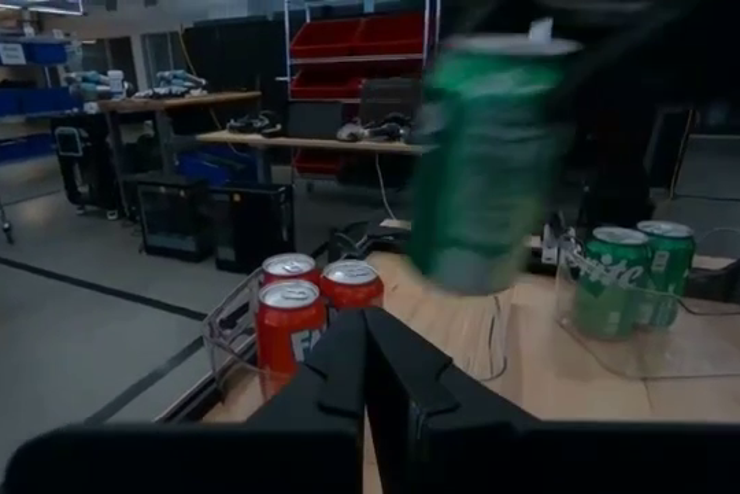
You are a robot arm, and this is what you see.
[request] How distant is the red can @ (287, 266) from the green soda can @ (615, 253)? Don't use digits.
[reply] thirty-six centimetres
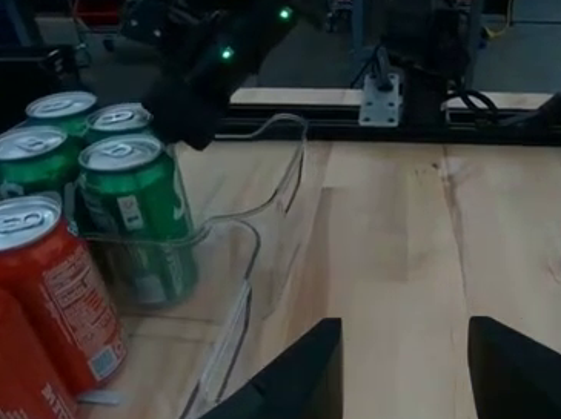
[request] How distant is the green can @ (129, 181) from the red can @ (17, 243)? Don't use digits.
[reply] eight centimetres
